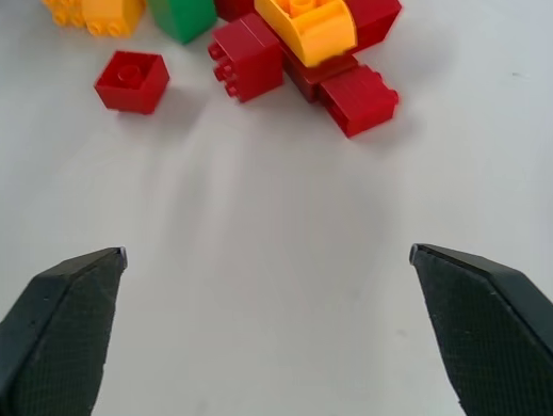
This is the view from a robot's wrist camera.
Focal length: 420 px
Which is the more faraway one, the spot at (83, 321) or the spot at (327, 381)?

the spot at (327, 381)

From the camera, how far is the spot at (196, 161) in millimeters?

roughly 221 mm

Find the depth of the spot at (538, 408). Measure in millimeters.

roughly 63 mm

When you look at this photo, can you tell me which of the two, the spot at (472, 358) or the spot at (423, 173), is positioned farther away from the camera that took it?

the spot at (423, 173)

How far into the scene is the spot at (135, 105), counting from the camera in millimeters?

roughly 227 mm

